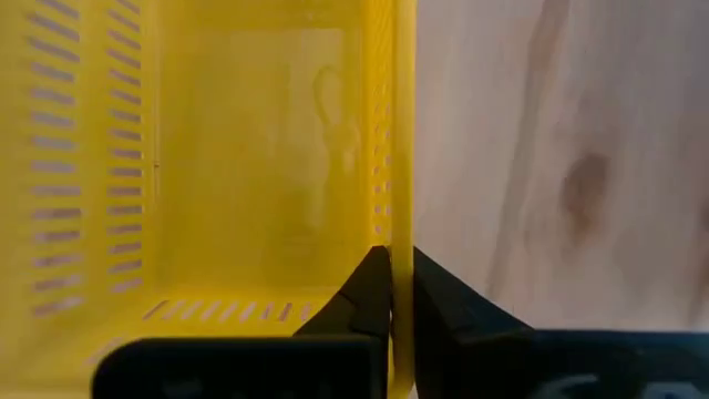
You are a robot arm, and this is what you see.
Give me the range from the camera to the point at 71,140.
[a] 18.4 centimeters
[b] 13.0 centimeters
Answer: b
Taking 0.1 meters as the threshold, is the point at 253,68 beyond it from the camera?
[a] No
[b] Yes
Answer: b
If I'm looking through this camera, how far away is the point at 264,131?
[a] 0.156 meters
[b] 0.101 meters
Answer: a
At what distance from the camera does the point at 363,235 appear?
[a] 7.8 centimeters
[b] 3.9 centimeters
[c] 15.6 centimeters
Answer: c
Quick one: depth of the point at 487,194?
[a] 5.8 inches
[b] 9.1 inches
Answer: a
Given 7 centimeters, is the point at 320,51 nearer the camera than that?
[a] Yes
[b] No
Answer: b
